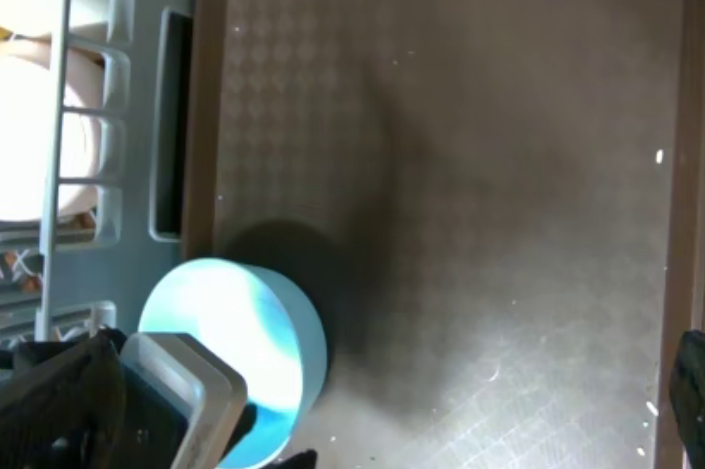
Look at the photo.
Question: is the gripper right of the light blue bowl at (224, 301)
Answer: Yep.

Question: Checking: how far is the light blue bowl from my camera right now? Answer in millimeters. Answer in a sentence.
Answer: I'd say 336 millimeters.

